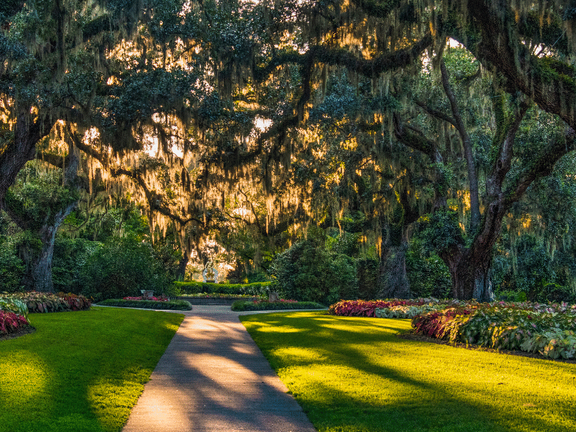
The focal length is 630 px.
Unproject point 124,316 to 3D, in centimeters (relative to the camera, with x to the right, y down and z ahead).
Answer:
(-479, 293, 1823)

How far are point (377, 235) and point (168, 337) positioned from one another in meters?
11.9

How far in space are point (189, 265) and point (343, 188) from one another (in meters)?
45.4

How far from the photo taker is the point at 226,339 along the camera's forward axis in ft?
47.0

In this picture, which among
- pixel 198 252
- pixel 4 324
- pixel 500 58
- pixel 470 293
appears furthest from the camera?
pixel 198 252

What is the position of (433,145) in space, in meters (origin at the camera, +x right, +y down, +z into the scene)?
(4.45, -2.20, 19.78)

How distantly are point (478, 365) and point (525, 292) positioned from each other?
77.3ft

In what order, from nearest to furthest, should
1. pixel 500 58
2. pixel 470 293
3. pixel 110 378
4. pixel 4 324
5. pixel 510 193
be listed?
pixel 110 378, pixel 500 58, pixel 4 324, pixel 510 193, pixel 470 293

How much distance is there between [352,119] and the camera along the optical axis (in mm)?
17216

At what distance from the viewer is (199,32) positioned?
13.1 metres

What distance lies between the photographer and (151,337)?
13.7 m

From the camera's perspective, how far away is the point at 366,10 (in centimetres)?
1238

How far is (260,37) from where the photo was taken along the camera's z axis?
13.3 metres

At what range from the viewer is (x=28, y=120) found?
49.2 ft

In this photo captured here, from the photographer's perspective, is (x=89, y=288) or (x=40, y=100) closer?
(x=40, y=100)

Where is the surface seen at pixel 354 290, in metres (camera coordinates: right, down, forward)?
(3.08, 3.48, 30.22)

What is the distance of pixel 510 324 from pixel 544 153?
510 cm

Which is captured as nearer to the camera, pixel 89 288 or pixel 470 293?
pixel 470 293

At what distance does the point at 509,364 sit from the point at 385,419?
4.34 meters

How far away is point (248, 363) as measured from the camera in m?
10.4

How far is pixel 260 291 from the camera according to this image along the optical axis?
3814 centimetres

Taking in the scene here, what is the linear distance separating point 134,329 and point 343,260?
17.0m

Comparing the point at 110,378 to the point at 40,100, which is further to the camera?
the point at 40,100
